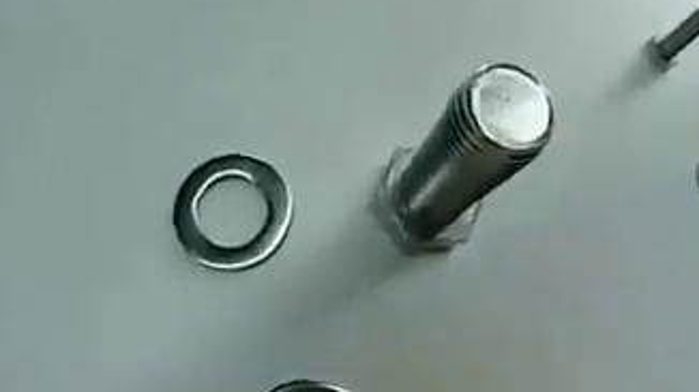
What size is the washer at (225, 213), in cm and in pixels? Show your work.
Physical span ~ 3.6 cm
Opposite edges: (174, 213), (292, 213)
Span in the image = 292 - 174 = 118 px
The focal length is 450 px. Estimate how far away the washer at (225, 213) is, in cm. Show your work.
Depth = focal length * physical span / span in the image = 450 * 3.6 / 118 = 13.7 cm
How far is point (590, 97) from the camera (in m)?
0.14
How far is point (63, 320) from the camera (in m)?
0.13
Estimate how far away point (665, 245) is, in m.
0.13
